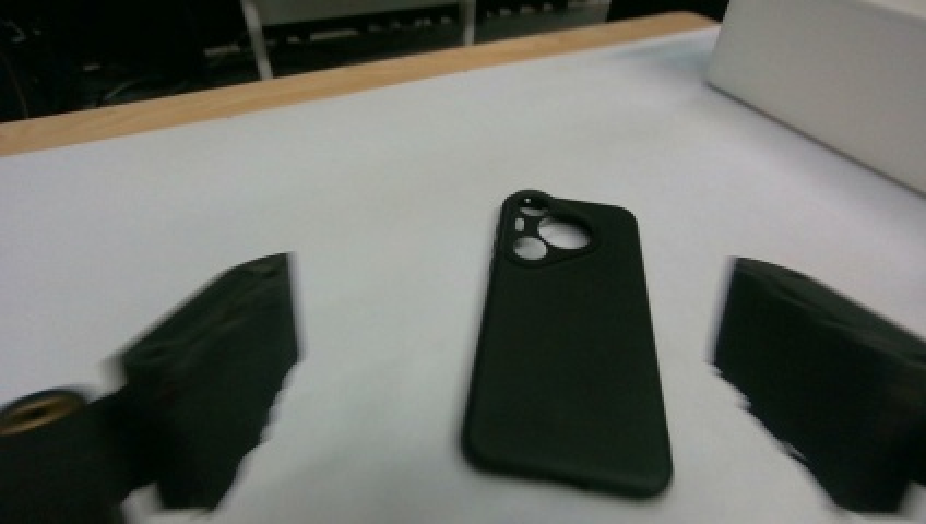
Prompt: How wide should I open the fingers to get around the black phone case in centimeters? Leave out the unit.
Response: 7.7

